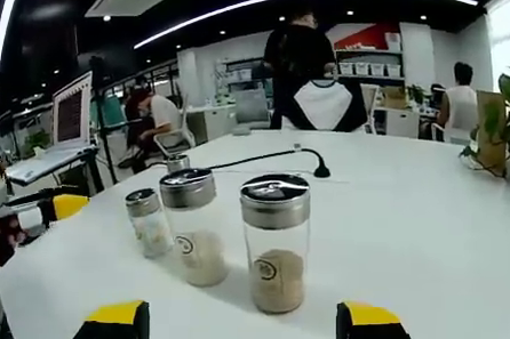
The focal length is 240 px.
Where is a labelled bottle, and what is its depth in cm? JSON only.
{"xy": [276, 242], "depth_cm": 17.4}
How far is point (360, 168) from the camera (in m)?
0.537
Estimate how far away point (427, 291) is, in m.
0.187
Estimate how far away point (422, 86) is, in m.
3.211
